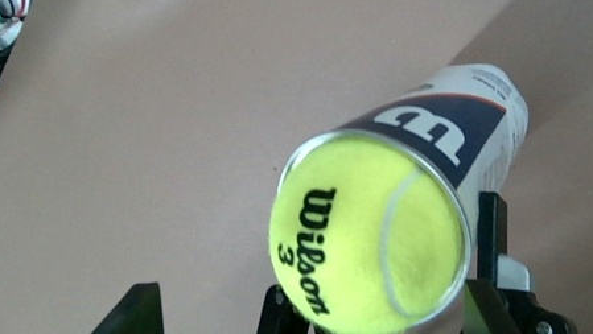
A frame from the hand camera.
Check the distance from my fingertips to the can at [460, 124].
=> 9.2 cm
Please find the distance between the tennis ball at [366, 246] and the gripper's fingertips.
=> 2.5 cm
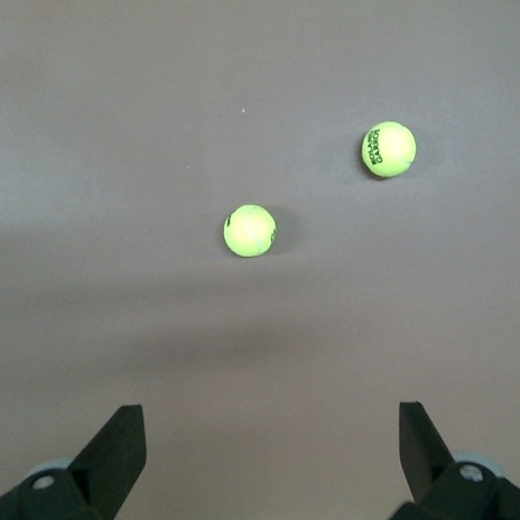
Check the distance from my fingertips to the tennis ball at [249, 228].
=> 39.7 cm
